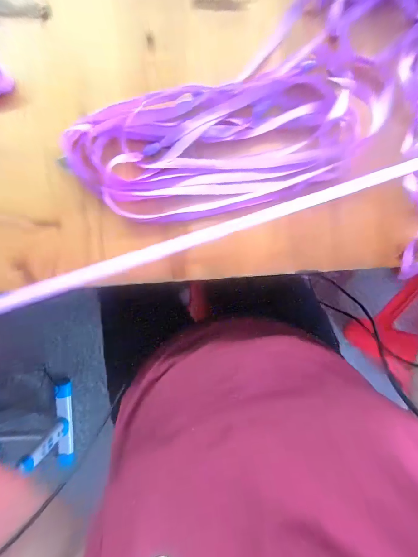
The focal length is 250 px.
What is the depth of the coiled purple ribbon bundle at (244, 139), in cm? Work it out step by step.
Opposite edges: (65, 163), (390, 97)
Physical span ≈ 30.9 cm
Apparent span = sqrt((390 - 65)^2 + (163 - 97)^2) = 332 px
Distance = focal length * physical span / apparent span = 250 * 30.9 / 332 = 23.3 cm
